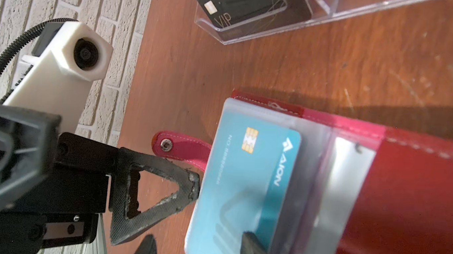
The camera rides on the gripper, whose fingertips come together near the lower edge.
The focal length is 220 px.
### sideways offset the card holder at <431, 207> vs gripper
Right by 65 millimetres.

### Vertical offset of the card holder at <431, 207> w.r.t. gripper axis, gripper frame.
Up by 39 millimetres.

